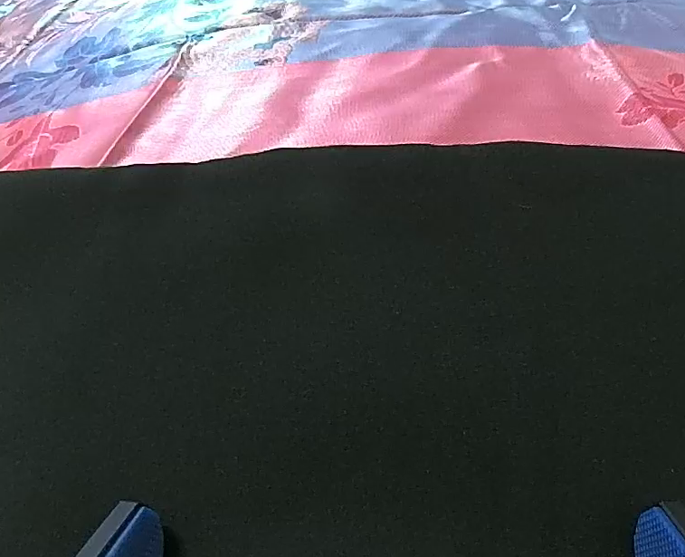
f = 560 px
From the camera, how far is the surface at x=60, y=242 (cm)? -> 16.2 cm
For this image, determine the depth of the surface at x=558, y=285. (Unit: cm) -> 12.5 cm
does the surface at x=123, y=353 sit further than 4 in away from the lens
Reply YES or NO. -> YES
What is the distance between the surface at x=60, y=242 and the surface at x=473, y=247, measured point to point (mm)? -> 126 mm
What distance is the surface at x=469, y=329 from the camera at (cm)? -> 12.1 cm
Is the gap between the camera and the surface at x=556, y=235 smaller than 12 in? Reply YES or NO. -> YES
